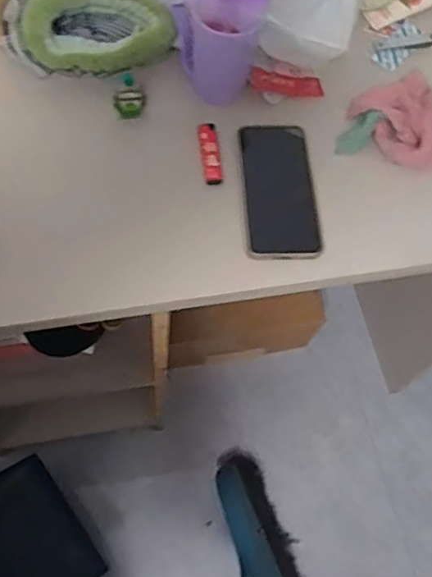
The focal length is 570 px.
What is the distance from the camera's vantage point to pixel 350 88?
2.238 feet

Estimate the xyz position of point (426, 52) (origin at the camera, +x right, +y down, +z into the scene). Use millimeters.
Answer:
(255, -291, 703)

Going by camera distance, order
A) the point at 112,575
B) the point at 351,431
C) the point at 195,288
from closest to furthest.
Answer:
the point at 195,288 → the point at 112,575 → the point at 351,431

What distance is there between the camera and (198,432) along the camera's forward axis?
122.8cm

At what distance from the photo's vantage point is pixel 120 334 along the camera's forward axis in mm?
843

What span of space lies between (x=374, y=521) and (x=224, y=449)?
31.4 cm

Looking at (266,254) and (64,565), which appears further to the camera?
(64,565)

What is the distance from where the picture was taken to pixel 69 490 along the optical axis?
119.4cm

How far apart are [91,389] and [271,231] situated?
0.43 m

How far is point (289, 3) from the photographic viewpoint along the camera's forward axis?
0.62 m

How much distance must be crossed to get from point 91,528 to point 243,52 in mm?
960

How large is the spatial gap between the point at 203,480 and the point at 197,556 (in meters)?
0.13

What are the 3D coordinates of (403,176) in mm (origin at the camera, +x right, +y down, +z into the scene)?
(199, -124, 630)

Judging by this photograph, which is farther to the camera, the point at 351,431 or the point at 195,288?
the point at 351,431

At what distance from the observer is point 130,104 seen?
617mm

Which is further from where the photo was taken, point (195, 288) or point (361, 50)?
point (361, 50)

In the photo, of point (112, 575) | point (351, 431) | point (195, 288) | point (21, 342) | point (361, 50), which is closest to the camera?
point (195, 288)

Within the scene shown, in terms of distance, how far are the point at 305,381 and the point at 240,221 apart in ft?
2.48

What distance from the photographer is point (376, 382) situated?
1.30 m

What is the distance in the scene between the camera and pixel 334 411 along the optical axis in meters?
1.28

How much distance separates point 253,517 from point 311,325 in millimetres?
387

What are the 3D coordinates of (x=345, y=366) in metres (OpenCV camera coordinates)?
(0.276, 0.163, 1.304)

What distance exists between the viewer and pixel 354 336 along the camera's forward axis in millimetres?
1316
